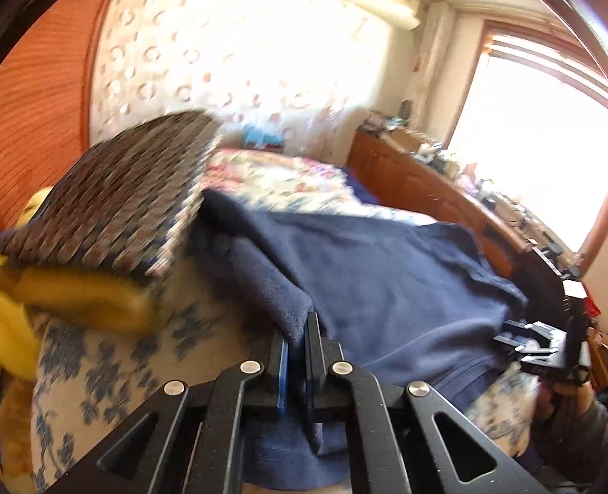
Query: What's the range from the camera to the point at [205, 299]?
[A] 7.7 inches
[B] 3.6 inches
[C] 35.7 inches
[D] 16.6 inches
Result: A
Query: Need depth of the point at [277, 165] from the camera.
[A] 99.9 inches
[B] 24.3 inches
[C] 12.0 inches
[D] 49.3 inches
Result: D
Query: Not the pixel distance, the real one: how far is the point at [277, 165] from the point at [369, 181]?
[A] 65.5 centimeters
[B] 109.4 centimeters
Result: B
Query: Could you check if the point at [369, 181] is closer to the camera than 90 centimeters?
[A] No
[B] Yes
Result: A
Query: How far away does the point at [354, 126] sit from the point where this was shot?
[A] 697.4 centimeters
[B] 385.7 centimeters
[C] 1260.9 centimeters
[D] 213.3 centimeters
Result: D
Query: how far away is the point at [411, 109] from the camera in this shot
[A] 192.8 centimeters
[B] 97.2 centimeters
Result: A
